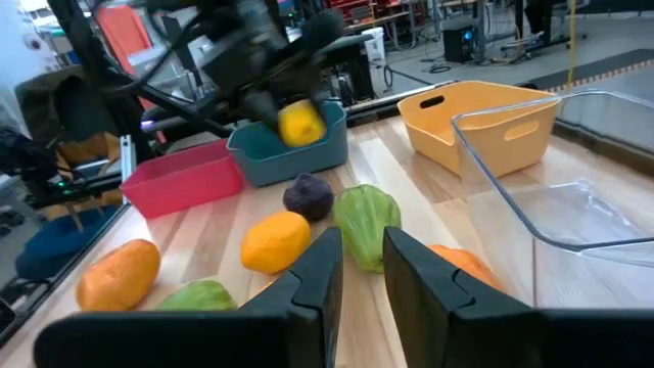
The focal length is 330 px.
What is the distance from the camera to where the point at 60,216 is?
1241 millimetres

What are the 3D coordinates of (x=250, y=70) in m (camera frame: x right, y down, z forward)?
(-0.077, -0.113, 0.318)

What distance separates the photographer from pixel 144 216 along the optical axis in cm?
55.3

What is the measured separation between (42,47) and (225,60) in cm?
454.5

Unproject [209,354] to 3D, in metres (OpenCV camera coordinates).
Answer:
(-0.013, 0.018, 0.036)

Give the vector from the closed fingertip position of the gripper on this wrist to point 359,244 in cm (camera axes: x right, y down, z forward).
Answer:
(1.6, 3.5, 20.9)

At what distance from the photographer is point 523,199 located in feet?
1.22

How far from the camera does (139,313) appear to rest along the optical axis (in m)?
0.04

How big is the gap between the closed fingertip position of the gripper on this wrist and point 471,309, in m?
0.05

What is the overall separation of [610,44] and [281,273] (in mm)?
5032

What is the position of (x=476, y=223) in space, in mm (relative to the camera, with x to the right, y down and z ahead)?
(152, 37, 348)

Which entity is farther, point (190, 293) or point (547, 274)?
point (190, 293)

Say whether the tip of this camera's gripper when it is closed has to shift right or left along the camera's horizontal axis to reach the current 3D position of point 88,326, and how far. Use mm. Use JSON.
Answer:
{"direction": "left", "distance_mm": 37}

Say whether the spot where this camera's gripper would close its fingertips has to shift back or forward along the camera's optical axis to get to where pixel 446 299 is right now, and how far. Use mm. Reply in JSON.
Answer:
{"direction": "back", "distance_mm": 43}

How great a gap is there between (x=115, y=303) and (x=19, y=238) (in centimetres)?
342.7

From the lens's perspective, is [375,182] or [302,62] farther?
[375,182]

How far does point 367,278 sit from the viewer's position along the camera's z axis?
0.32 m

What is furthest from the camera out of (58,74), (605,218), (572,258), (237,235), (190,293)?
(58,74)

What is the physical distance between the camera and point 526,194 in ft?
1.24

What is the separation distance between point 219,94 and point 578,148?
45.3 centimetres

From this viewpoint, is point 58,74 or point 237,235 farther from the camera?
point 58,74

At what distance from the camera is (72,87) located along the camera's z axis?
1283mm

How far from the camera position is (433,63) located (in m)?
4.97

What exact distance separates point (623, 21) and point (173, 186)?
6284 mm

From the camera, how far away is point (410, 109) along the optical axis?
547mm

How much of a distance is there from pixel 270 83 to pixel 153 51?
0.94 meters

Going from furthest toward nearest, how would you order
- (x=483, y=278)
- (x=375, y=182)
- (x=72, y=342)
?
(x=375, y=182), (x=483, y=278), (x=72, y=342)
